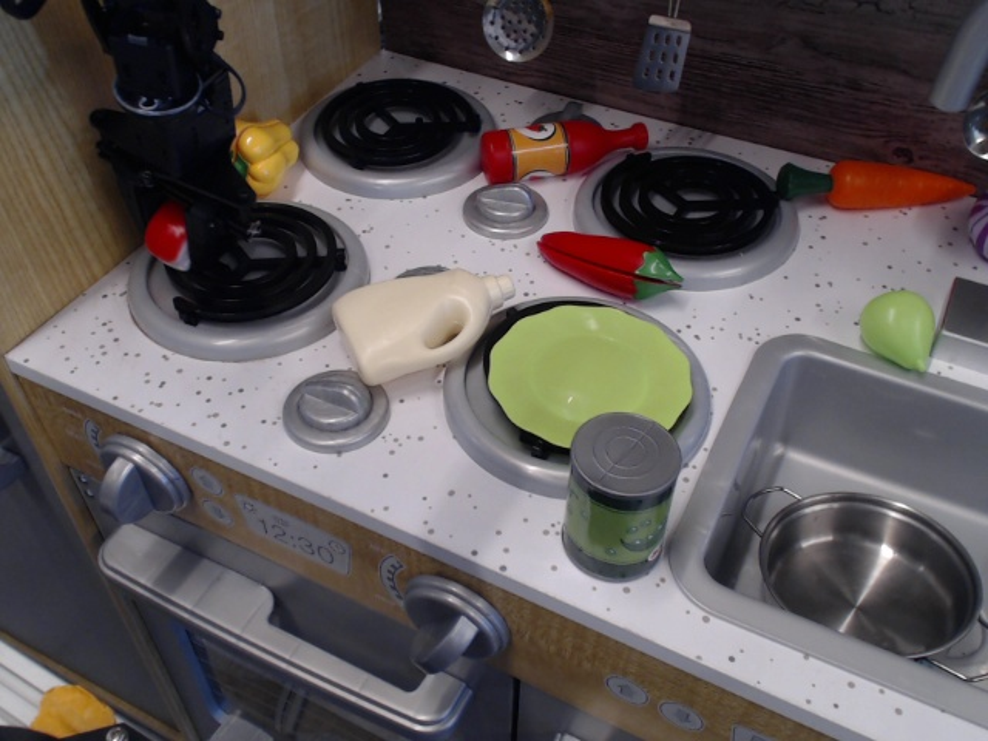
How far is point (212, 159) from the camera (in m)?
0.479
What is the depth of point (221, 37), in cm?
44.6
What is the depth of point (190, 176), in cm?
47.1
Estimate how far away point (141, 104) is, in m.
0.431
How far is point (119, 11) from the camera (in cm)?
41.3
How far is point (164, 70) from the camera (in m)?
0.416
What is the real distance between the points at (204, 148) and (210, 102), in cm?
2.6
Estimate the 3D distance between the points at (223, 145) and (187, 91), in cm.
4.9
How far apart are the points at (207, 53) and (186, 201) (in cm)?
8.8
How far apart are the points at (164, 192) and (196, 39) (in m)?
0.107
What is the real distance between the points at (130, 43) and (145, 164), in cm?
7.6
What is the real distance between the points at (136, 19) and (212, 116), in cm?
6.3
